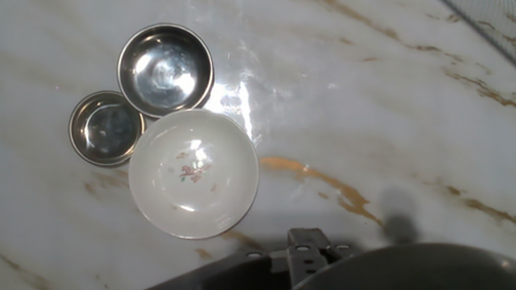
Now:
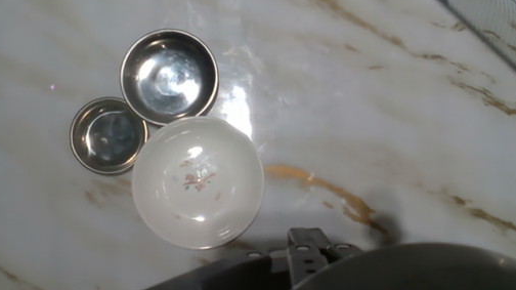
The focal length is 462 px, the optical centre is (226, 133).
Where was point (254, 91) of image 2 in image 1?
[249, 84]
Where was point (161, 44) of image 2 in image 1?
[156, 39]
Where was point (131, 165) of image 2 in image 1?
[128, 157]
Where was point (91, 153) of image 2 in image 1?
[90, 145]
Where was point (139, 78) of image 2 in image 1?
[136, 72]
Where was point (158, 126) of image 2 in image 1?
[154, 119]
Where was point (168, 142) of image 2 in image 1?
[164, 135]
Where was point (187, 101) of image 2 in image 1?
[184, 95]
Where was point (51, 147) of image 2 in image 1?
[51, 140]
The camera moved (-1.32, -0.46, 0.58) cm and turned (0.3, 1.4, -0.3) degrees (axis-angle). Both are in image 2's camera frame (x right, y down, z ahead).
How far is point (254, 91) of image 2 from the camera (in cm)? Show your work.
Match in image 1: (249, 84)
Lens distortion: small
With the camera's turn undone = (249, 84) rotated by (-0.3, -1.4, 0.3) degrees = (238, 87)
Shift in x = 238 - 254 = -16 px
Pixels from centre = 238 - 226 = 12 px
Depth = (focal length * move right - pixels from centre * move ahead) / shift = (462 * (-1.32) - 12 * 0.58) / (-16) = (-609.84 - 6.96) / (-16) = -616.8 / (-16) = 38.5 cm
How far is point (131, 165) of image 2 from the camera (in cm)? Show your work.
Match in image 1: (128, 157)
Lens distortion: small
With the camera's turn undone = (128, 157) rotated by (-0.3, -1.4, 0.3) degrees = (116, 159)
Shift in x = 116 - 131 = -15 px
Pixels from centre = 116 - 226 = -110 px
Depth = (focal length * move right - pixels from centre * move ahead) / shift = (462 * (-1.32) - (-110) * 0.58) / (-15) = (-609.84 - (-63.8)) / (-15) = -546.04 / (-15) = 36.4 cm
